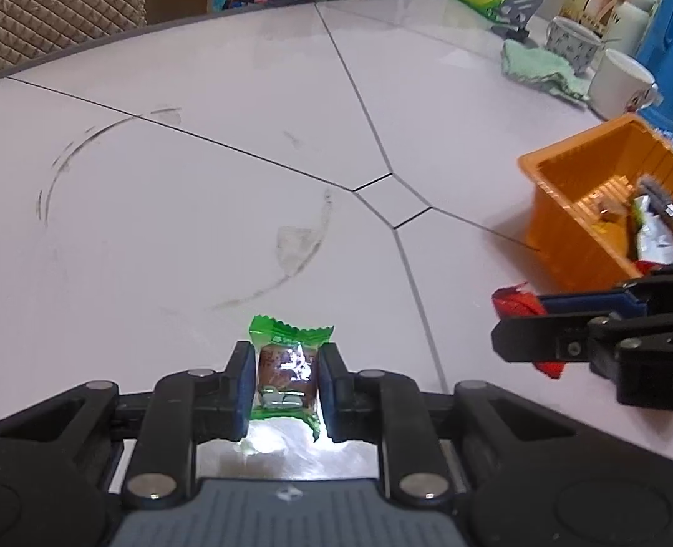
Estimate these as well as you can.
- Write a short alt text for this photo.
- A black gripper holds a small snack in a green wrapper above a pale surface with dark lines.
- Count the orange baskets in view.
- There is one orange basket.
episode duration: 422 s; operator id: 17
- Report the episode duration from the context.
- 422 s
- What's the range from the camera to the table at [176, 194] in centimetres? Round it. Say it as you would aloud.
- thirty-two centimetres
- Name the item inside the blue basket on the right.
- The basket is orange, not blue.
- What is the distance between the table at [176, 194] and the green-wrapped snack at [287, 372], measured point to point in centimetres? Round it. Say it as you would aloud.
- twenty-two centimetres
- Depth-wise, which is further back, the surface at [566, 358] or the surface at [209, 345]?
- the surface at [209, 345]
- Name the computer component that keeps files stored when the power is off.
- The storage drive, such as an SSD
